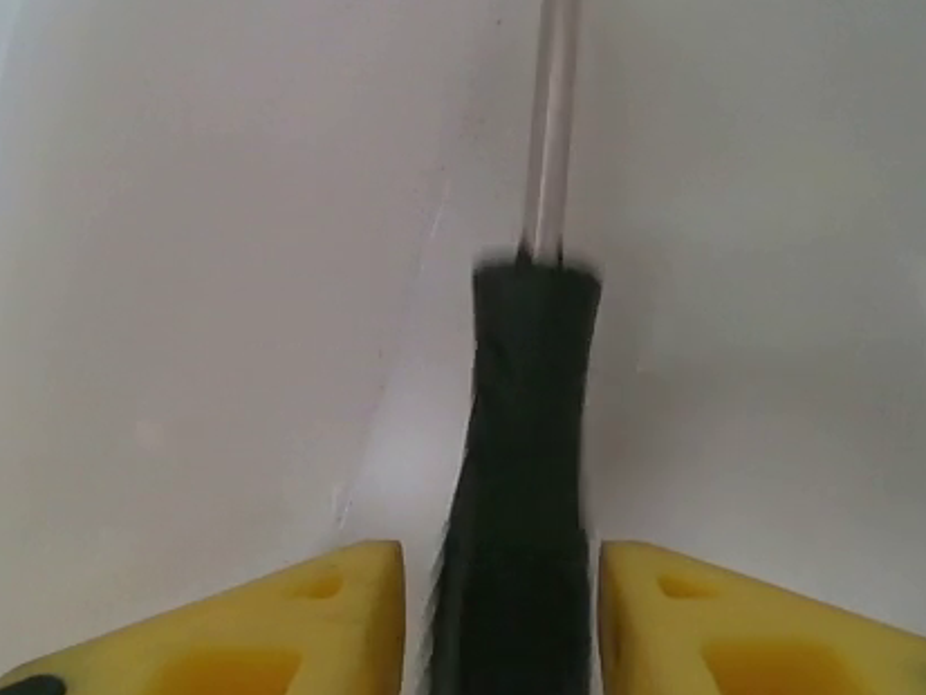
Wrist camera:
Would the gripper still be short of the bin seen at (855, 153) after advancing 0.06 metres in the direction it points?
no
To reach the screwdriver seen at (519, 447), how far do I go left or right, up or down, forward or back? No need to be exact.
right: 0.00 metres, then up: 0.01 metres, then forward: 0.01 metres
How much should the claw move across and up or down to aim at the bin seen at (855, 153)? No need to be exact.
right: 0.05 metres, then up: 0.03 metres
